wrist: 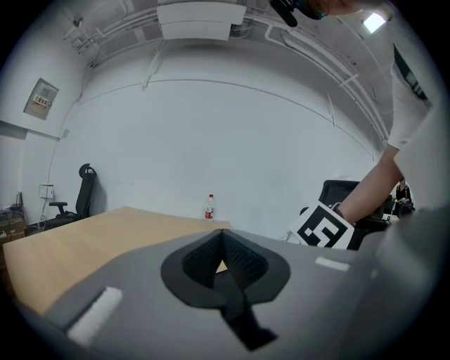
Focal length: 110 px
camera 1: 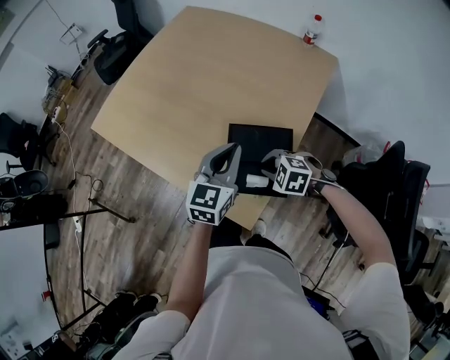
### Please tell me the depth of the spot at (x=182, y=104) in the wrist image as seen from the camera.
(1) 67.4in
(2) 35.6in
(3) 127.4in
(2)

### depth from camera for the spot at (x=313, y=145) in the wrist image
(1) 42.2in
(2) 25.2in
(1)

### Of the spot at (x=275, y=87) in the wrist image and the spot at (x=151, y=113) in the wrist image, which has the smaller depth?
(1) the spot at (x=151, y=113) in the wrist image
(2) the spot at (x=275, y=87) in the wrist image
(1)

